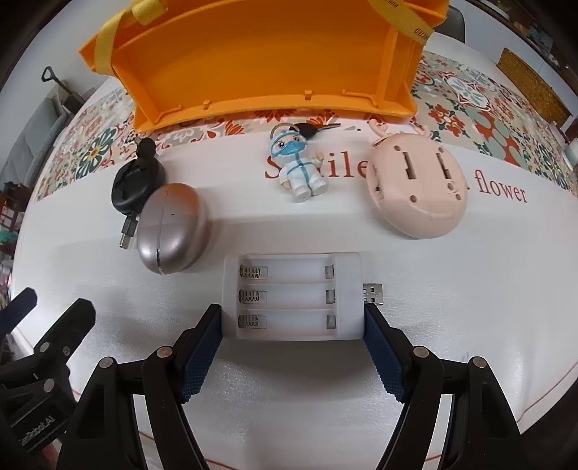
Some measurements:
What's the distance from my viewpoint to the small silver USB plug at 373,291?
4.9 inches
Can you tell if pixel 444,185 is more than 8.3 inches away from the camera?
No
Looking at this photo, is the white plastic three-slot battery holder at 292,295 farther from the camera than pixel 170,121?
No
How much distance separates the camera from pixel 144,344?
4.9 inches
Q: distance between the white plastic three-slot battery holder at 292,295 and pixel 170,121?
7.9 inches
Report the depth value at pixel 360,179.
5.9 inches
Distance of the small silver USB plug at 373,291 relative to pixel 467,332?
3.2 inches
What's the depth to pixel 467,332?
4.3 inches
